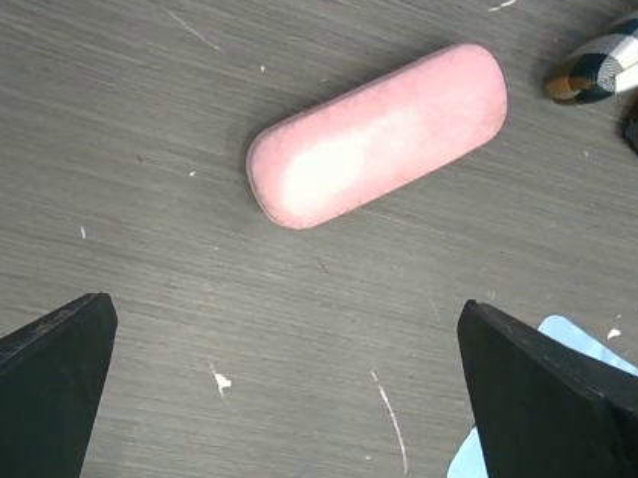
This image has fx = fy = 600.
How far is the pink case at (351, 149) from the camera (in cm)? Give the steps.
Physical span: about 15.7 cm
Edge pixels: (253, 193), (502, 82)
Span in the image = sqrt((502 - 253)^2 + (193 - 82)^2) = 273 px
Distance from the camera = focal length * physical span / span in the image = 600 * 15.7 / 273 = 34.5 cm
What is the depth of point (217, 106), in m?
0.342
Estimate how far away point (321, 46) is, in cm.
35.0
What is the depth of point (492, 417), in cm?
12.5
